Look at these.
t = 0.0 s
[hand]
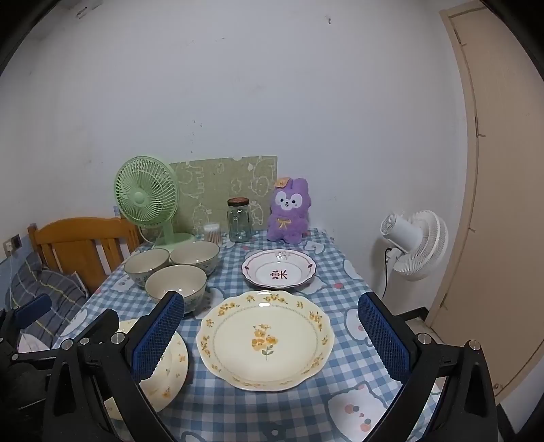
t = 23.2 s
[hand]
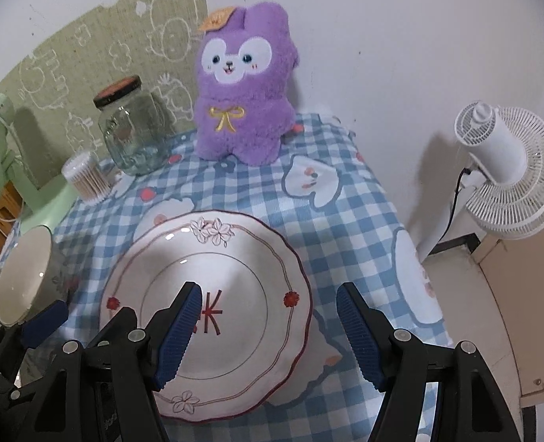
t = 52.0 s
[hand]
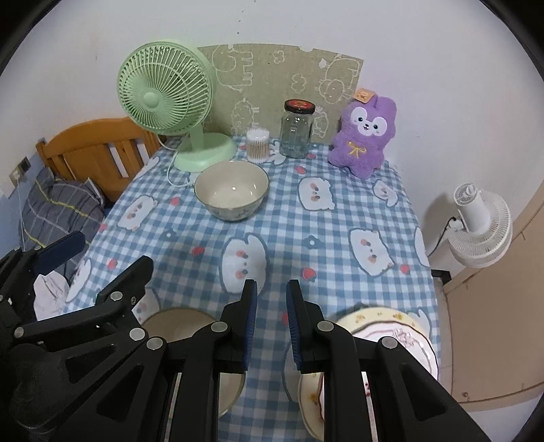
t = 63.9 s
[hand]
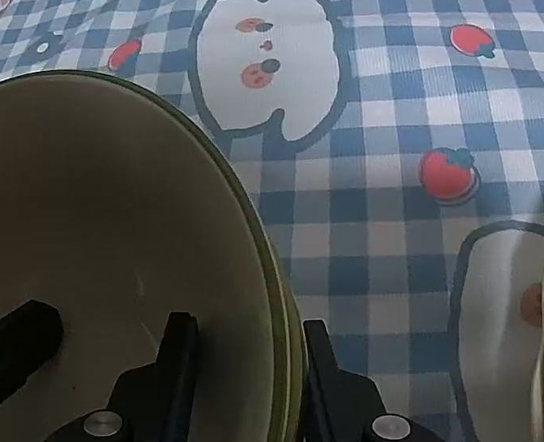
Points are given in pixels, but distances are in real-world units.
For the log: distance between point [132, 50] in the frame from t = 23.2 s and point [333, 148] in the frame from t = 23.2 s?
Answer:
roughly 340 mm
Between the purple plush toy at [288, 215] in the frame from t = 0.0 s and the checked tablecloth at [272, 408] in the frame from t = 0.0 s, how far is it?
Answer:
About 550 mm, straight-line.
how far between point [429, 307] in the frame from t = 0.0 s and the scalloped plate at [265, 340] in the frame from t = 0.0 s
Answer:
Approximately 1410 mm.
